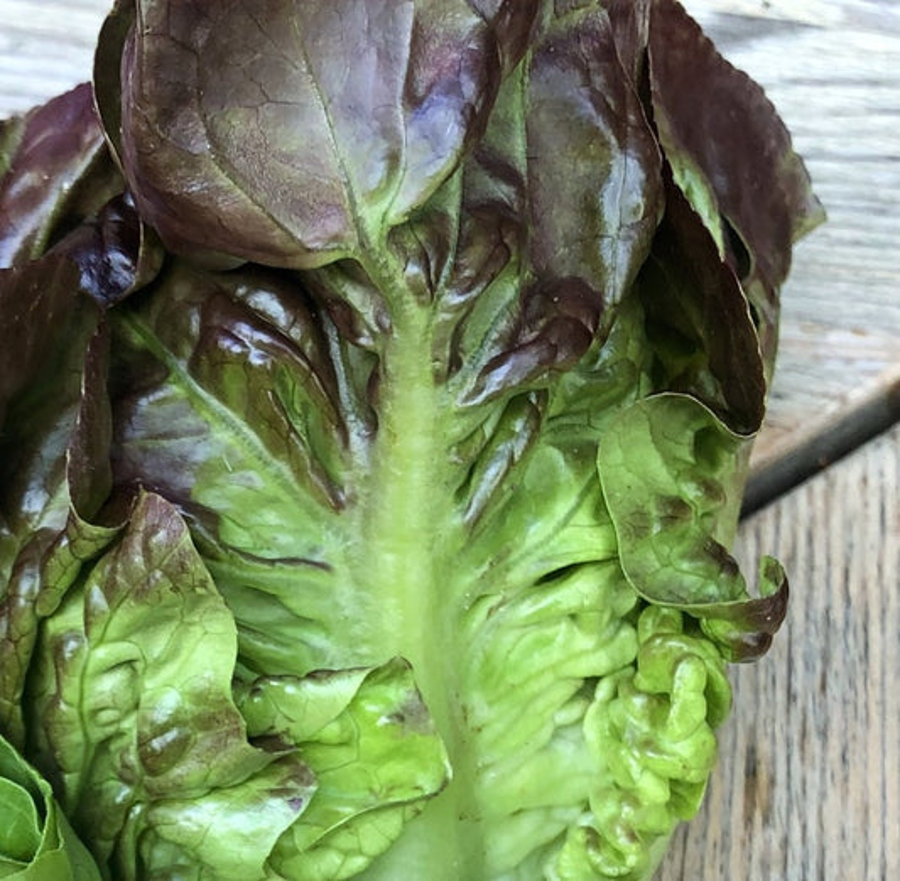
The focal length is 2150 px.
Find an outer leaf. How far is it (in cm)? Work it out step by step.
Pixel: (154, 711)
Opposite edges: (140, 498), (191, 859)
Size in the image = √((191 - 140)² + (859 - 498)²) = 365 px
Actual size ≈ 7.0 cm
Depth = focal length · actual size / size in the image = 2150 · 7.0 / 365 = 41.2 cm
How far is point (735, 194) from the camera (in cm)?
47.1
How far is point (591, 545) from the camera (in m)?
0.438
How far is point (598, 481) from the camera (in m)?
0.440
